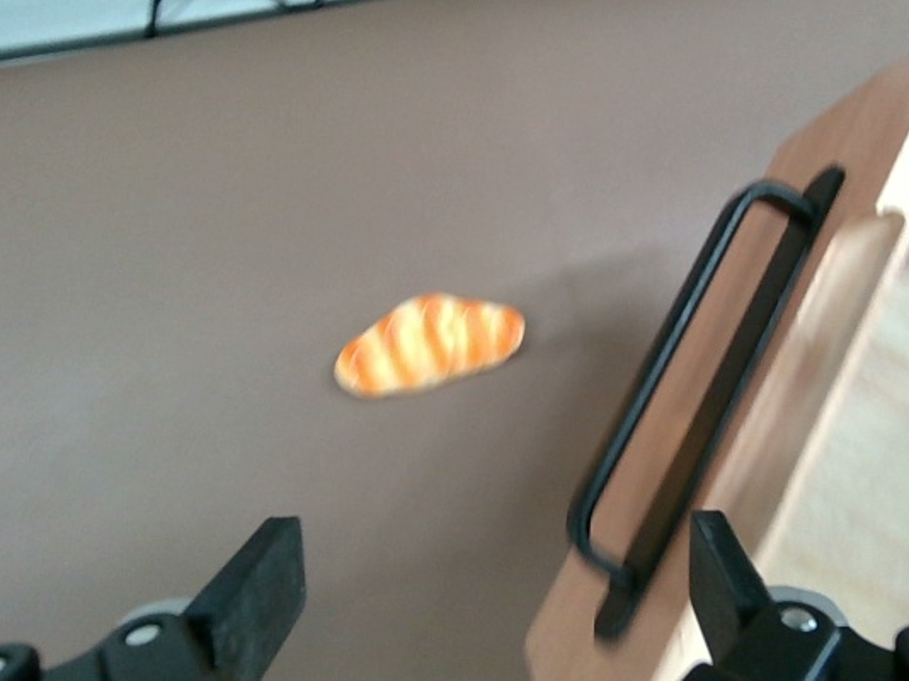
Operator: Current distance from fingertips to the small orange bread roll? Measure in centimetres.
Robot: about 32.6 cm
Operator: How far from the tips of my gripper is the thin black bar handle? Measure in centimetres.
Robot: about 10.8 cm
